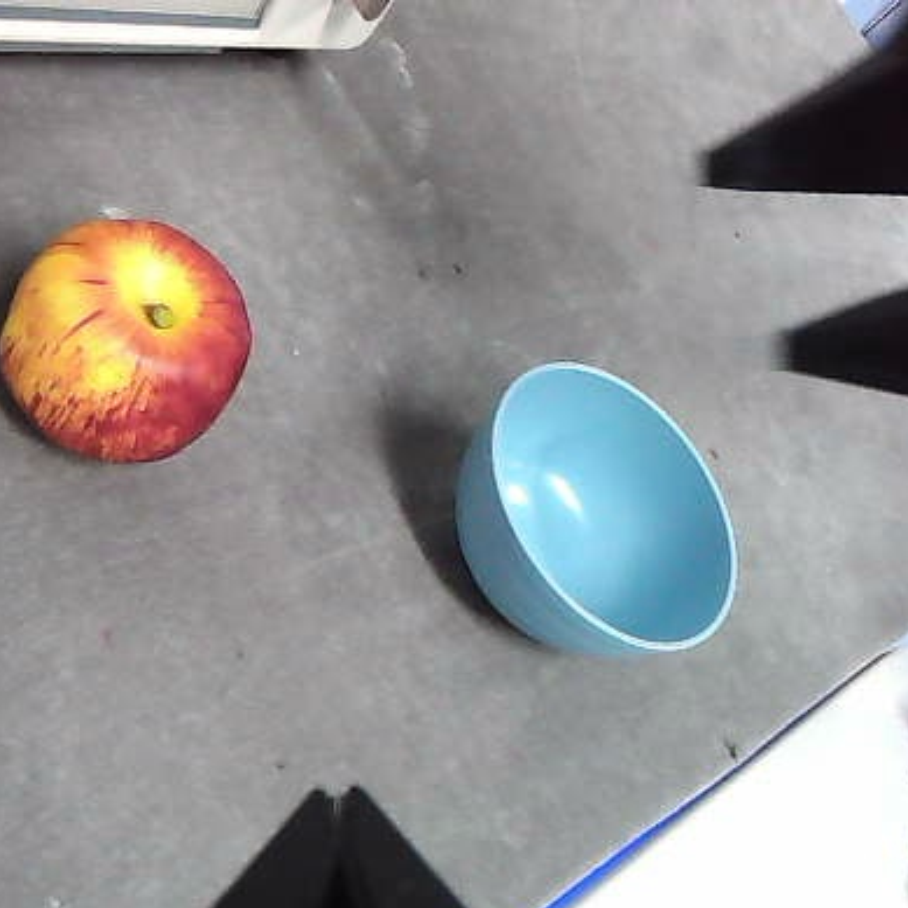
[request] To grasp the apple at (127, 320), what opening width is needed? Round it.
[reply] 7 cm
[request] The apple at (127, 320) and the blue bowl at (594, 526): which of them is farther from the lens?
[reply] the blue bowl
